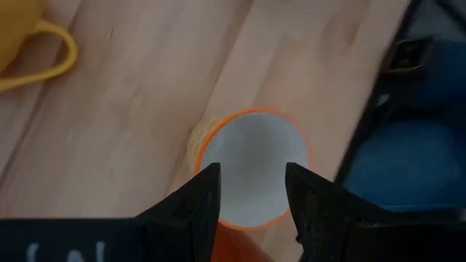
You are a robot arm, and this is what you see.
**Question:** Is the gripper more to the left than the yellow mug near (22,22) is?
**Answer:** No

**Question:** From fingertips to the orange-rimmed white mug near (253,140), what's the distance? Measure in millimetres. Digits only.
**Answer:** 50

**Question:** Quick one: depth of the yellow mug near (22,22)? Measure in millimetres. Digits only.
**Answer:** 167

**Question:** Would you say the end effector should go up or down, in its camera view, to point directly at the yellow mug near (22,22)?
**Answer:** up

